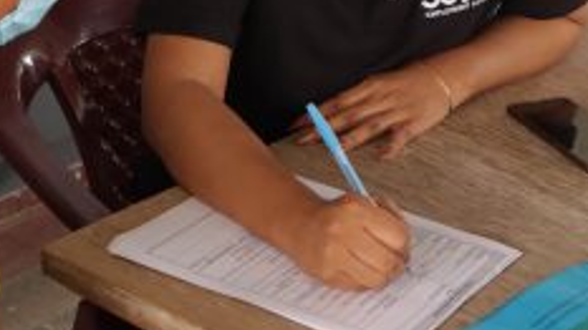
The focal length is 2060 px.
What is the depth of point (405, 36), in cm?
186.2
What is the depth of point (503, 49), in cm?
186.2
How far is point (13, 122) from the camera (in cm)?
182.6
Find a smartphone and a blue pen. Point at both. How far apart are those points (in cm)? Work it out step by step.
Smartphone: at (579, 134), depth ~ 173.8 cm
Blue pen: at (341, 157), depth ~ 161.0 cm
Offset in the image plane ~ 20.6 cm
Depth offset = 173.8 - 161.0 = 12.8 cm
Straight-line distance = sqrt(offset in the image plane**2 + depth offset**2) = sqrt(20.6**2 + 12.8**2) = 24.3 cm
